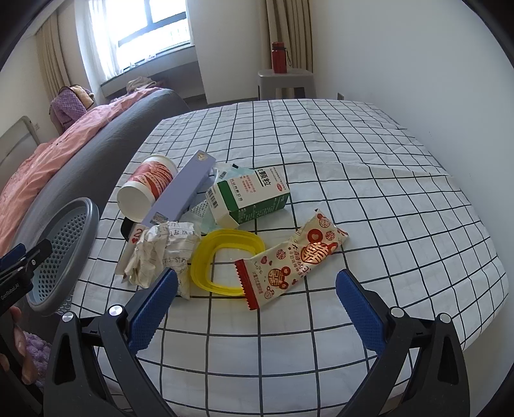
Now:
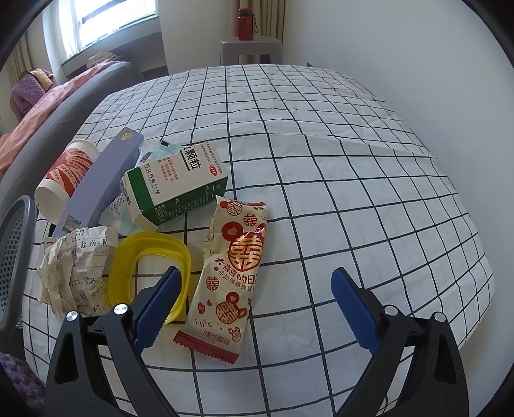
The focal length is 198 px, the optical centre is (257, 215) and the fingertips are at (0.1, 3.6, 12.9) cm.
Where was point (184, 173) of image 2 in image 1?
[259, 188]
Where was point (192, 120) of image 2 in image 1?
[250, 149]
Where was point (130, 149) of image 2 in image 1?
[207, 168]
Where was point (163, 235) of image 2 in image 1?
[243, 232]
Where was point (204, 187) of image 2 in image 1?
[273, 199]
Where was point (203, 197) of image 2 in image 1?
[271, 207]
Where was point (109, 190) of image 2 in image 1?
[190, 198]
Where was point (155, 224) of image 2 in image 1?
[237, 223]
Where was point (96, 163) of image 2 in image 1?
[179, 175]
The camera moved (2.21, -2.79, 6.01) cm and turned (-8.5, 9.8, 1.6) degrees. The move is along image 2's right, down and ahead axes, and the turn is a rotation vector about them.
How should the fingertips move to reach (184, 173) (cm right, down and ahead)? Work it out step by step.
Match in image 1: (259, 188)
Lens distortion: too large to triangulate
Depth: about 14.4 cm
Right of the camera: about -5.7 cm
Down from the camera: about -3.2 cm
Offset = (right, down, depth) - fingertips = (-5.7, -3.2, 14.4) - (0.1, 3.6, 12.9) = (-5.8, -6.8, 1.5) cm
Would closing now pinch that exact spot? no
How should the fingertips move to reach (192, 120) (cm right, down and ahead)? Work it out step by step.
Match in image 1: (250, 149)
Lens distortion: too large to triangulate
Depth: about 25.3 cm
Right of the camera: about -9.4 cm
Down from the camera: about -13.8 cm
Offset = (right, down, depth) - fingertips = (-9.4, -13.8, 25.3) - (0.1, 3.6, 12.9) = (-9.5, -17.4, 12.4) cm
Would closing now pinch that exact spot? no
